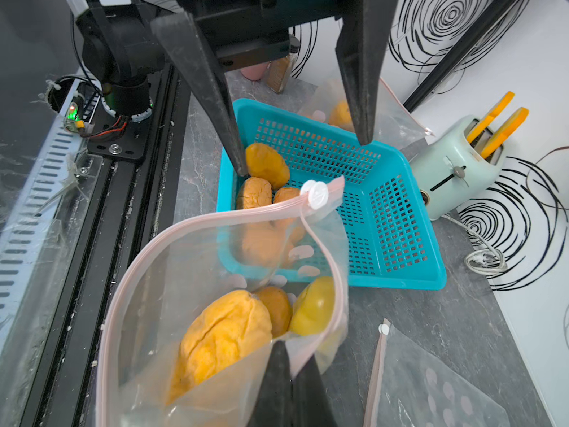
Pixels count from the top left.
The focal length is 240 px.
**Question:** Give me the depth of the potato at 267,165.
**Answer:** roughly 0.394 metres

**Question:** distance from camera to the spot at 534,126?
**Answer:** roughly 0.536 metres

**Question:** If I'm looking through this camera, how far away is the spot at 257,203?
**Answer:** roughly 0.361 metres

